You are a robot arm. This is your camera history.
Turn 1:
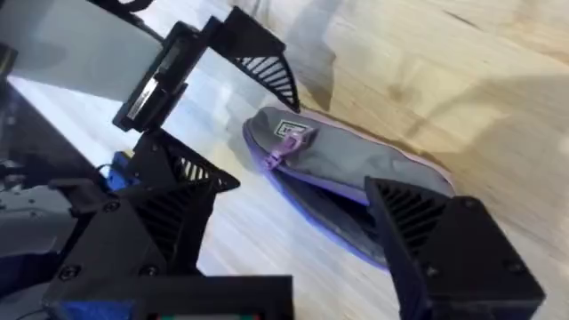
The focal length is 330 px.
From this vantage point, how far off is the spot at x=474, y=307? Roughly 10.0 centimetres.
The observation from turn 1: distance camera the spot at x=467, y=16 Roughly 29.1 centimetres.
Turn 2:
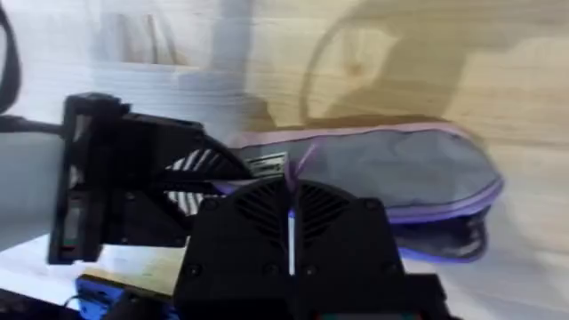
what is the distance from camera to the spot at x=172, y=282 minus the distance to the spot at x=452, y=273 Roughly 10.0 centimetres.
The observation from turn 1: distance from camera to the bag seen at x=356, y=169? Roughly 29.0 centimetres.
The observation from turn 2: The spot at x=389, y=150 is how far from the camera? Roughly 23.2 centimetres.
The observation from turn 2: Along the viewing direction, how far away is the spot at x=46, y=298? Roughly 48.8 centimetres.
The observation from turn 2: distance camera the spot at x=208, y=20 Roughly 30.2 centimetres.
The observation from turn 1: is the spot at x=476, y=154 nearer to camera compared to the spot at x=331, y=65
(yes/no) Yes.
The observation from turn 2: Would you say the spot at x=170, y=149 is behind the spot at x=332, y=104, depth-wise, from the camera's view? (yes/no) No.
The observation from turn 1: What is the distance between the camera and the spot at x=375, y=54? Roughly 33.4 centimetres.
